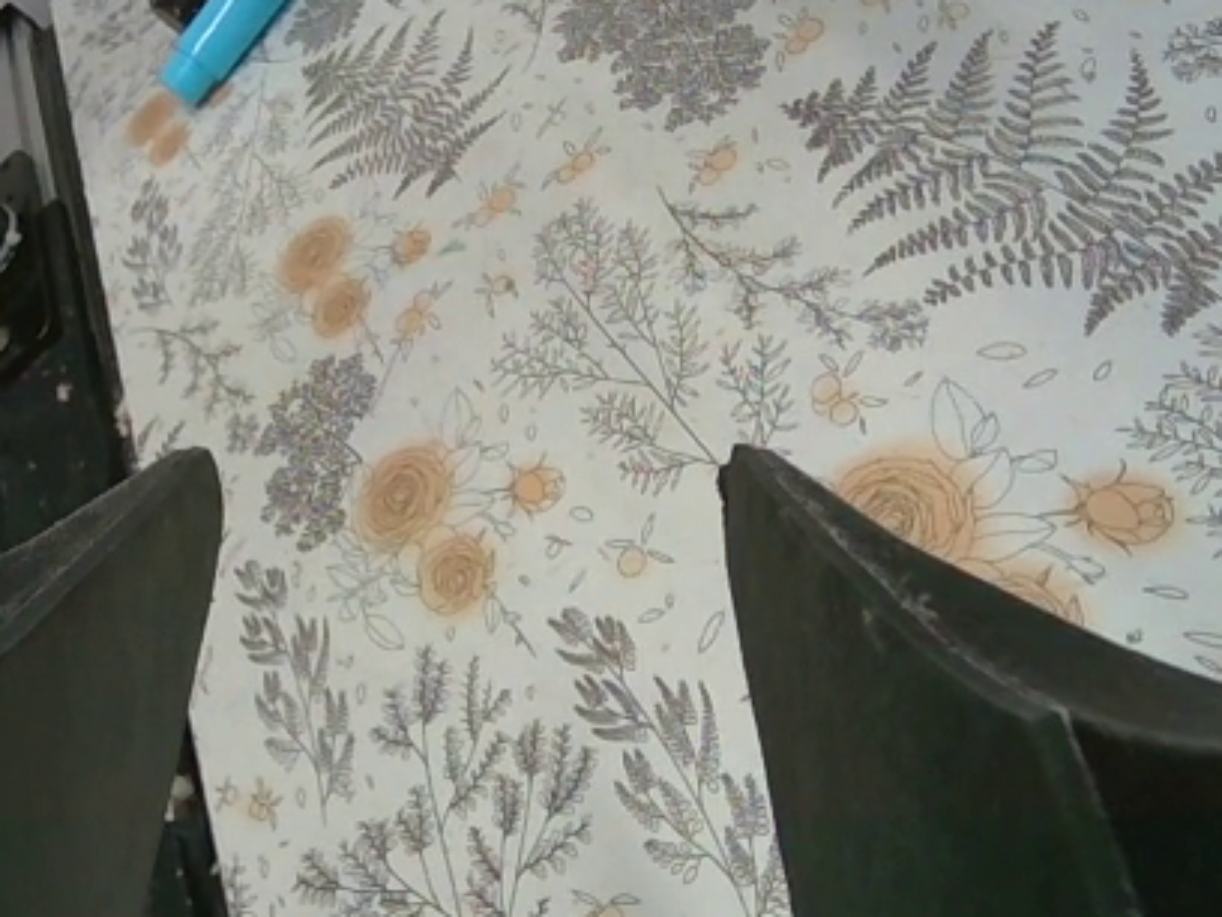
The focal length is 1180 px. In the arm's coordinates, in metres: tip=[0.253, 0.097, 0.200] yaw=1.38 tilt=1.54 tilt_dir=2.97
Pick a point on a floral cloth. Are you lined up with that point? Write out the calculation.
Floral cloth: pixel (603, 181)
Spot straight below the gripper: (889, 832)
Error right in the image: about -0.056 m
Error up in the image: about 0.241 m
Image right, in the arm's axes = (cos(yaw), sin(yaw)) = (cos(1.38), sin(1.38)) = (0.190, 0.982)
Image up, in the arm's axes = (-sin(yaw), cos(yaw)) = (-0.982, 0.190)
Move = error right * image right + error up * image up = -0.056 * (0.190, 0.982) + 0.241 * (-0.982, 0.190) = (-0.247, -0.009) m
Goal = tip + move = (0.253, 0.097) + (-0.247, -0.009) = (0.006, 0.088) m
Length of the move = sqrt((-0.247)^2 + (-0.009)^2) = 0.247 m
Lined up (within 0.02 m)? 0.247 >= 0.02, so no
